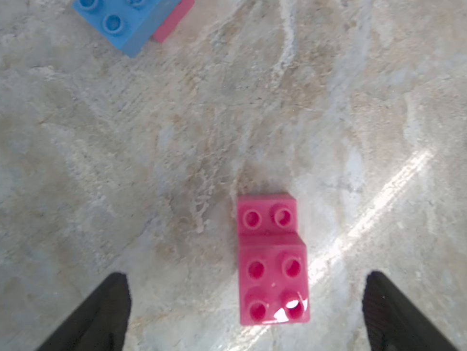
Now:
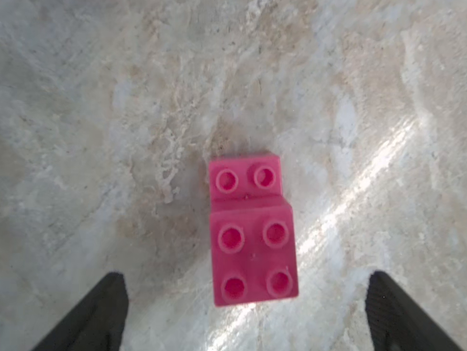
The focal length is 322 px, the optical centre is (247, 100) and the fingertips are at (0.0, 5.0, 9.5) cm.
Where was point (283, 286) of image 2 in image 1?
[298, 313]
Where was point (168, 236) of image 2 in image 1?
[198, 261]
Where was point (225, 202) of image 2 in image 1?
[250, 237]
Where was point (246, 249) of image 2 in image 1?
[267, 279]
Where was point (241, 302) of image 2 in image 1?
[261, 324]
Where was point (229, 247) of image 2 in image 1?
[254, 277]
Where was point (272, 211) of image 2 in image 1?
[290, 248]
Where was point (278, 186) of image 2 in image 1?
[294, 226]
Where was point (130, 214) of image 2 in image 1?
[168, 240]
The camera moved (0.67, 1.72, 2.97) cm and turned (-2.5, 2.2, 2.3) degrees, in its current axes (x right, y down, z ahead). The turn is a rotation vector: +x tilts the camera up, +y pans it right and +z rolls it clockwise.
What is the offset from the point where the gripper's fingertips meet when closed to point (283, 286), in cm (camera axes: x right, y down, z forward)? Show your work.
Same point in image 1: (298, 313)
Lens distortion: small
Corrected for the turn = (298, 313) rotated by (2.5, -2.2, -2.3) degrees = (292, 290)
Parallax in x = 292 - 283 = 9 px, too small to triangulate
Estimated depth ≈ 11.5 cm
Right of the camera ≈ 1.3 cm
Down from the camera ≈ 6.2 cm
From the fingertips = (right, down, depth) - fingertips = (1.3, 6.2, 11.5) - (0.0, 5.0, 9.5) = (1.3, 1.2, 2.0) cm
Would closing now pinch that exact spot? no
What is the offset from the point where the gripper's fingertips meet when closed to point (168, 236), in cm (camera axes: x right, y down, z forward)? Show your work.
Same point in image 1: (198, 261)
Lens distortion: small
Corrected for the turn = (198, 261) rotated by (2.5, -2.2, -2.3) degrees = (193, 247)
Parallax in x = 193 - 168 = 25 px
Pixels from centre = 193 - 247 = -54 px
Depth = (focal length * move right - pixels from centre * move ahead) / parallax = (322 * 0.67 - (-54) * 2.97) / 25 = (215.74 - (-160.38)) / 25 = 376.12 / 25 = 15.0 cm
Right of the camera ≈ -3.7 cm
Down from the camera ≈ 5.9 cm
From the fingertips = (right, down, depth) - fingertips = (-3.7, 5.9, 15.0) - (0.0, 5.0, 9.5) = (-3.7, 0.9, 5.5) cm
Would closing now pinch that exact spot? no
